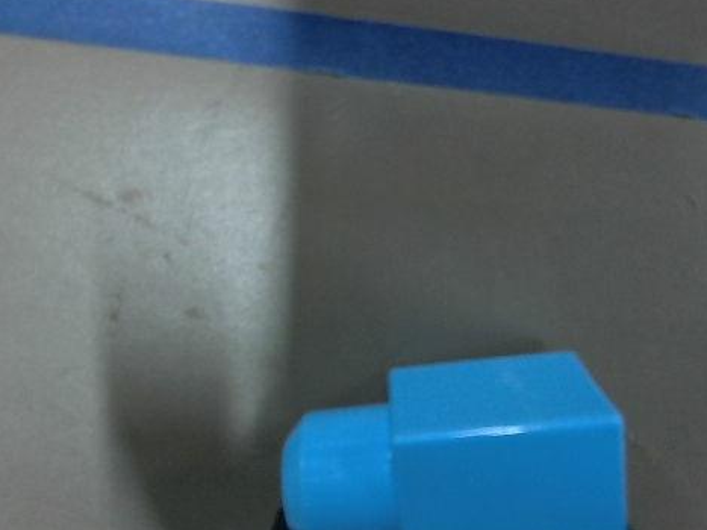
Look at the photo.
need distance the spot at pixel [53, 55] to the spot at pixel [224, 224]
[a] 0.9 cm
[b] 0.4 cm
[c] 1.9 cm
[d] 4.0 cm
d
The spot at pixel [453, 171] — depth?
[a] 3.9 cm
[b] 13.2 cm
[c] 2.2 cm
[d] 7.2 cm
b
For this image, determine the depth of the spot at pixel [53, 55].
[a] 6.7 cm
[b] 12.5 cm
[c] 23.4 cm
b
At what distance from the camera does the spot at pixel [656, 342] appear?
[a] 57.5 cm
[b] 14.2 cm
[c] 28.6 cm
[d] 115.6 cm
b
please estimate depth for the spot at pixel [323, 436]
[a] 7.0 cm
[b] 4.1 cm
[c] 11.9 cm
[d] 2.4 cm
c
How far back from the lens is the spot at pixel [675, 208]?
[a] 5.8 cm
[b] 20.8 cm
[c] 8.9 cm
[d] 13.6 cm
d
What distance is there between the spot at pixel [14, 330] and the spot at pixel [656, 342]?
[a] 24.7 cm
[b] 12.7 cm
b
